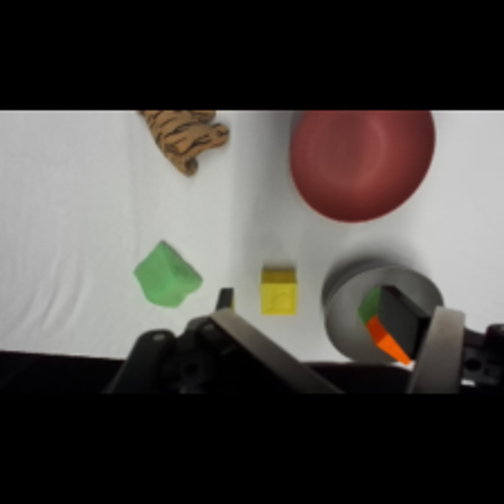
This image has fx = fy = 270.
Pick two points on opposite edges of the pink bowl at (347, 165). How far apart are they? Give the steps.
Actual span ~ 17.3 cm
Edges: (291, 166), (428, 166)
Span in the image = 428 - 291 = 137 px
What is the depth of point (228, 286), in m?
0.480
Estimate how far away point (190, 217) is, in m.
0.439
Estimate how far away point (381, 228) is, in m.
0.430
